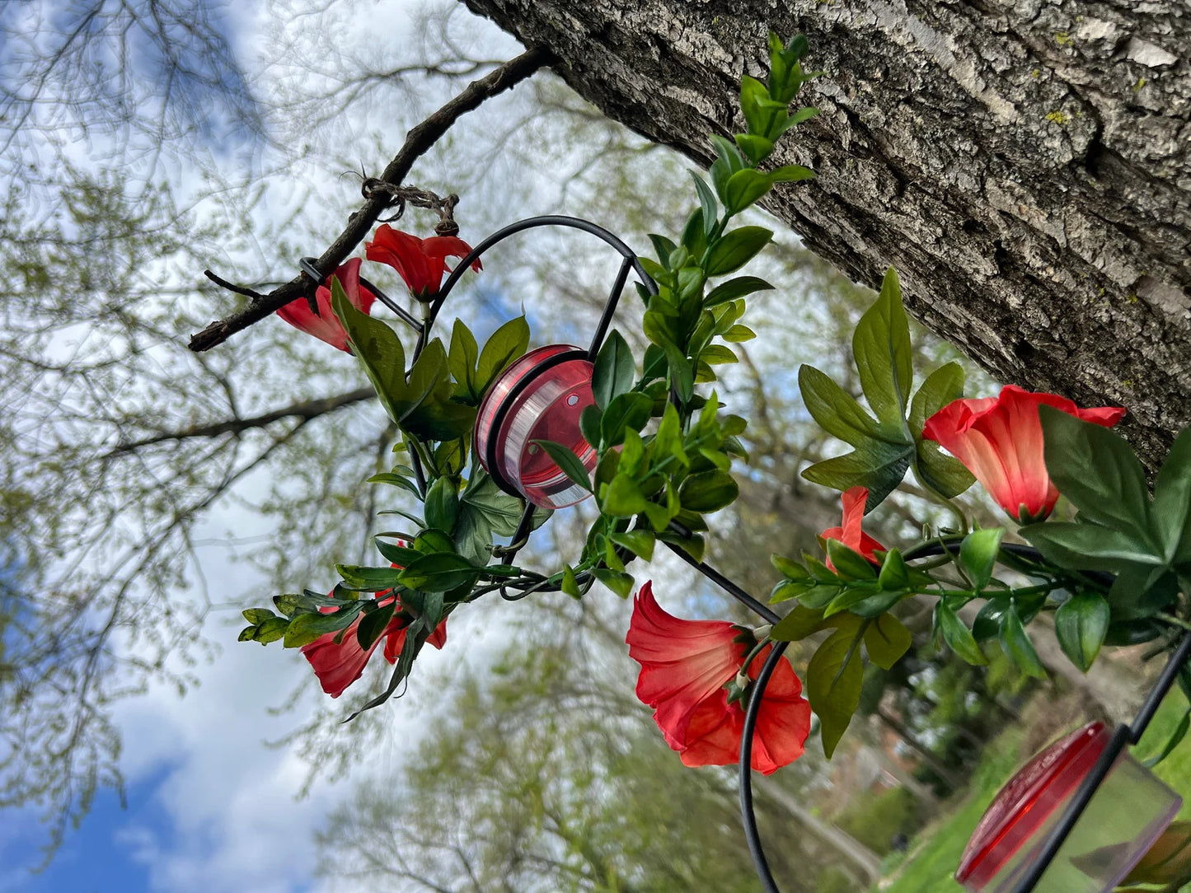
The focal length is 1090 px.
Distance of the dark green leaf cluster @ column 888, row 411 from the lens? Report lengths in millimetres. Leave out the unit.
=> 447
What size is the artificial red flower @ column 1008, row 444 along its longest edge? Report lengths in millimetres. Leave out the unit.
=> 71
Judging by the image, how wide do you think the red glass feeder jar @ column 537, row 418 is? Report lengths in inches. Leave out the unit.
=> 2.6
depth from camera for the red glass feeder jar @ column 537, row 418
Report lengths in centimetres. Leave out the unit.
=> 46.4
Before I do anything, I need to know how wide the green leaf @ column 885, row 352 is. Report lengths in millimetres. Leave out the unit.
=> 23
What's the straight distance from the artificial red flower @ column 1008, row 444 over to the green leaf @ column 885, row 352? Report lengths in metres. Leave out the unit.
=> 0.063
